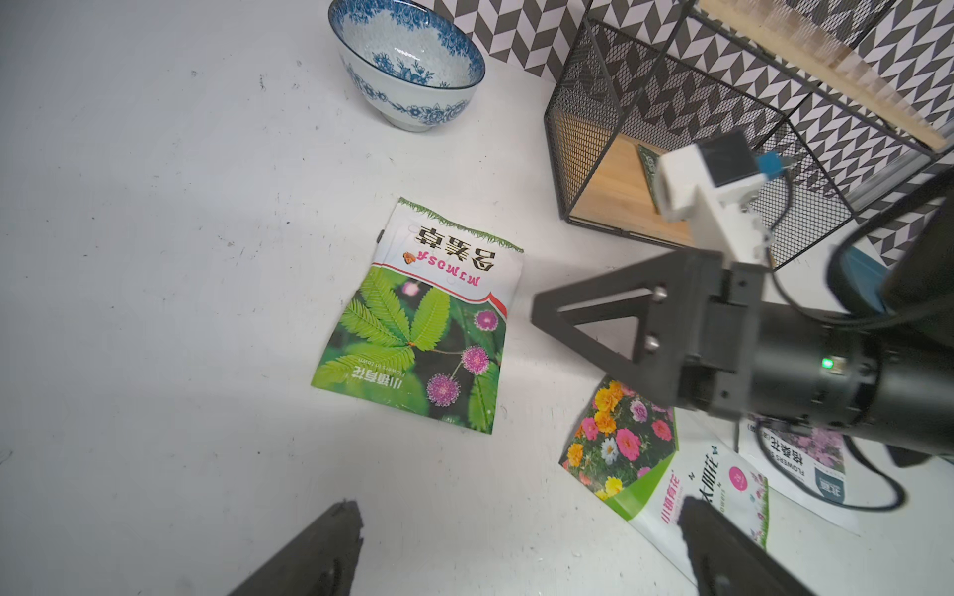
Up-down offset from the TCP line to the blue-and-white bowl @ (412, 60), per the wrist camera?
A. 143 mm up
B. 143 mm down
A. 143 mm up

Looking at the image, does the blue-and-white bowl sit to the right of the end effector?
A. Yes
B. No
B. No

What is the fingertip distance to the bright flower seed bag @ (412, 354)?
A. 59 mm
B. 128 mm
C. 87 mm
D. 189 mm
B. 128 mm

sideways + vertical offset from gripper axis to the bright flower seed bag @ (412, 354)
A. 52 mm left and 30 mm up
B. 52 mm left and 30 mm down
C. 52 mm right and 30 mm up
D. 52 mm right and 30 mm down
B. 52 mm left and 30 mm down

